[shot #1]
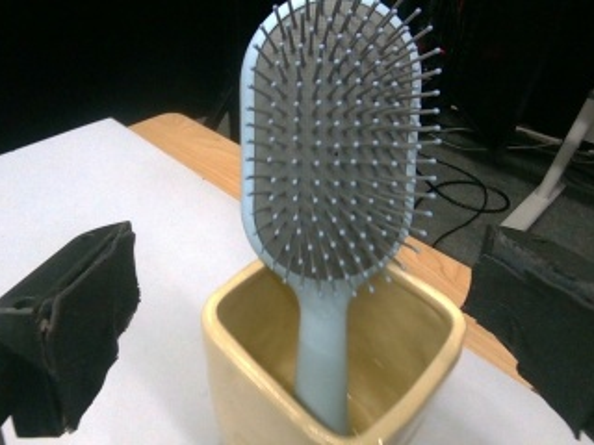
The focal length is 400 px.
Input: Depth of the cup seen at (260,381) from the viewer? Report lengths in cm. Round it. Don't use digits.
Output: Thirteen centimetres
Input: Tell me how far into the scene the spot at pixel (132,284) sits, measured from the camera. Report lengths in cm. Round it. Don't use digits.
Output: Nine centimetres
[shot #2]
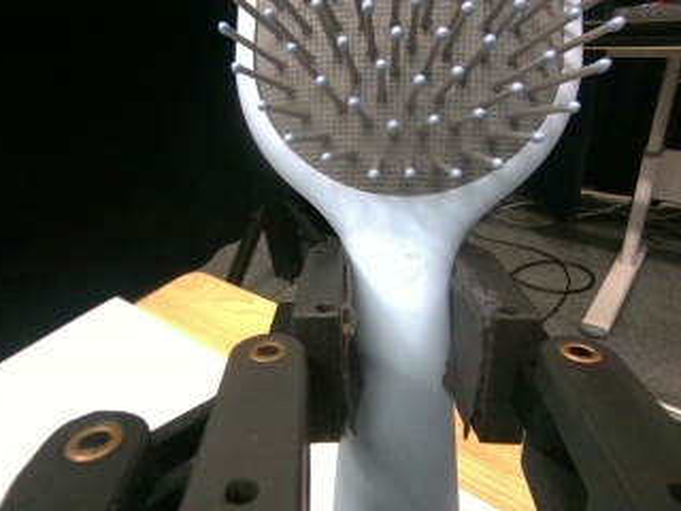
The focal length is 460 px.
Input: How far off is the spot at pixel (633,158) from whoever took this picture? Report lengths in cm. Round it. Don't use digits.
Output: One hundred sixty-three centimetres
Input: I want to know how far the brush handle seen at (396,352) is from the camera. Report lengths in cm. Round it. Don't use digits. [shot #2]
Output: Nine centimetres
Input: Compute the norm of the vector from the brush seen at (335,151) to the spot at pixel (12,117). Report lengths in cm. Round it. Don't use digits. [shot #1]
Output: One hundred fifteen centimetres
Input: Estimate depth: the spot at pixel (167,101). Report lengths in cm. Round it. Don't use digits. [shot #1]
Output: One hundred thirty-seven centimetres
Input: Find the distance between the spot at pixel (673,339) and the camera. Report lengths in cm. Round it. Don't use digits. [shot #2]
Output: One hundred twenty-one centimetres
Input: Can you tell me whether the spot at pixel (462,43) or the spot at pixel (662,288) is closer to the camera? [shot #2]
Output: The spot at pixel (462,43)
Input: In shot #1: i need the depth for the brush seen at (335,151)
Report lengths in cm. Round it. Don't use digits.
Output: Fifteen centimetres
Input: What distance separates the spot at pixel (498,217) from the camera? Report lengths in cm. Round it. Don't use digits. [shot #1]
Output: One hundred forty-six centimetres
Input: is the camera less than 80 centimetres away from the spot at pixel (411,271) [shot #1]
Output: Yes
